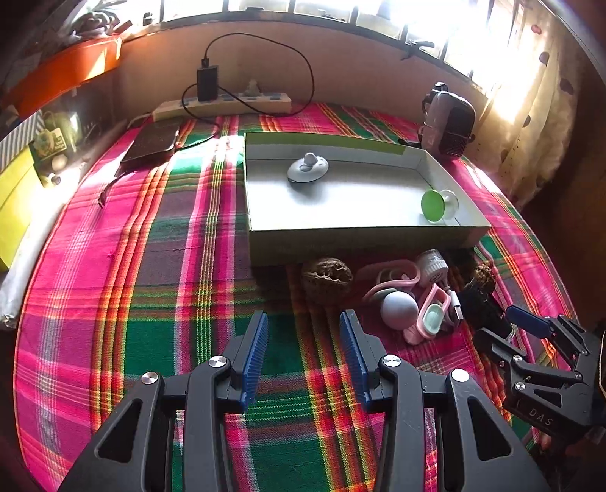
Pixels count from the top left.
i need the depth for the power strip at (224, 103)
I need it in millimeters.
about 323 millimeters
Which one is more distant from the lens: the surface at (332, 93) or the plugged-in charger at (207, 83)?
the surface at (332, 93)
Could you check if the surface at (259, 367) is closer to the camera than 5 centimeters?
nope
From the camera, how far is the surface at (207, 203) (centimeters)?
about 19.4 centimeters
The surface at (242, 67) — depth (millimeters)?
about 358 millimeters
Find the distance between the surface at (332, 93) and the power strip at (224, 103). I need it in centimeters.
about 26.9 centimeters
